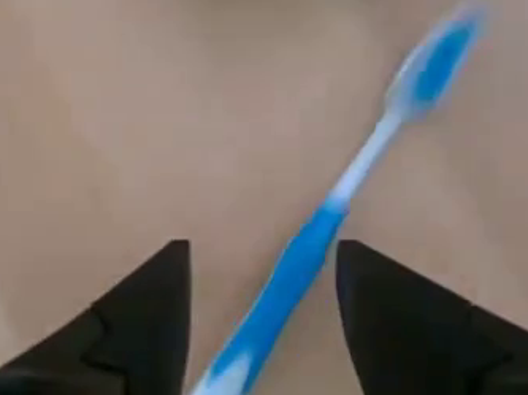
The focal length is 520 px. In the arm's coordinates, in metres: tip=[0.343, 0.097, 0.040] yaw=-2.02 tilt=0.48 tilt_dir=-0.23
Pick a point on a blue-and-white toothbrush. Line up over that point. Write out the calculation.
Blue-and-white toothbrush: pixel (419, 86)
Where the gripper would land: (274, 252)
Gap right in the image ≈ 0.045 m
Gap up in the image ≈ 0.051 m
Image right, in the arm's axes = (cos(yaw), sin(yaw)) = (cos(-2.02), sin(-2.02)) = (-0.434, -0.901)
Image up, in the arm's axes = (-sin(yaw), cos(yaw)) = (0.901, -0.434)
Move = gap right * image right + gap up * image up = 0.045 * (-0.434, -0.901) + 0.051 * (0.901, -0.434) = (0.026, -0.063) m
Target = tip + move = (0.343, 0.097) + (0.026, -0.063) = (0.369, 0.034) m
Length of the move = sqrt(0.026^2 + (-0.063)^2) = 0.068 m
Lined up before the move (within 0.02 m)? 0.068 >= 0.02, so no
